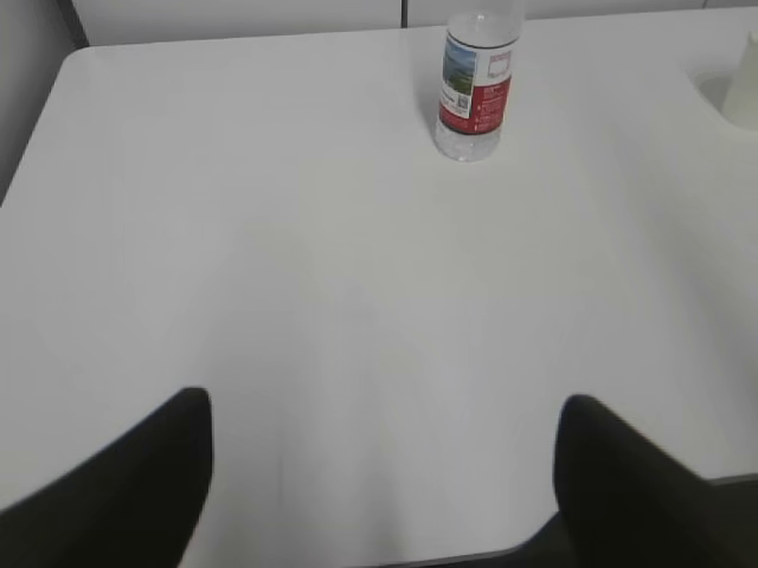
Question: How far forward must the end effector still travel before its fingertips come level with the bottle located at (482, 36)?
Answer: Close to 0.406 m.

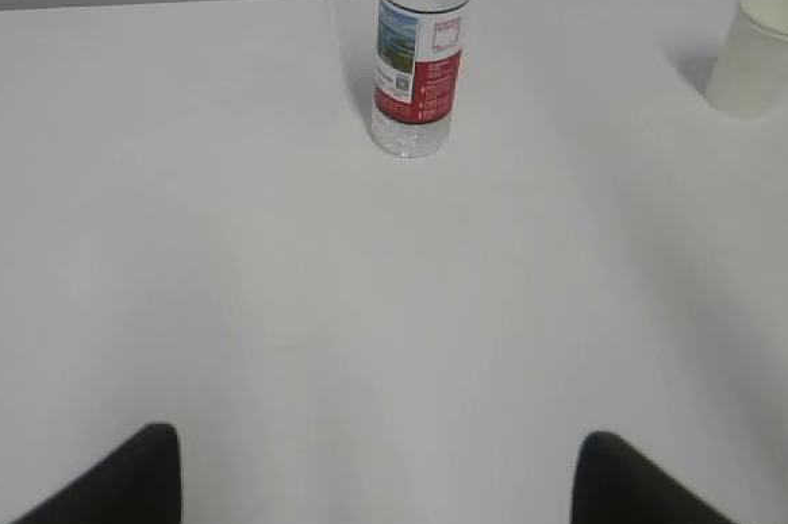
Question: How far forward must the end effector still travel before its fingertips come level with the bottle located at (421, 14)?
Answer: Close to 0.364 m.

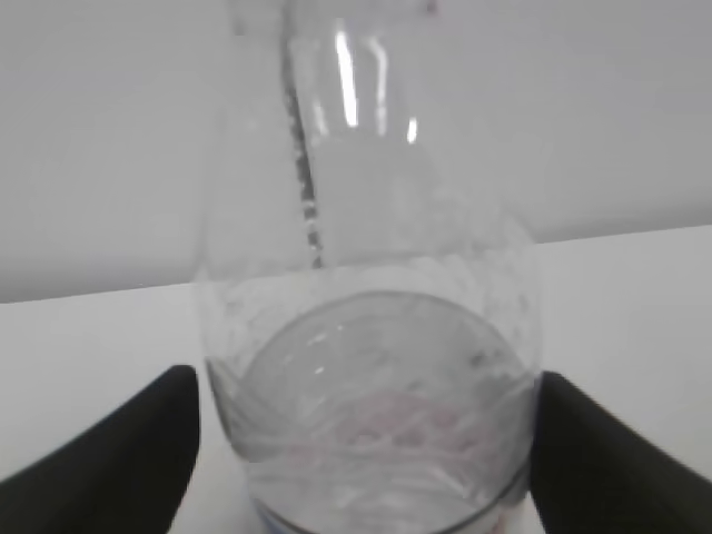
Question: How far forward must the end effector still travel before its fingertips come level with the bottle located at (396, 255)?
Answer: Close to 0.266 m.

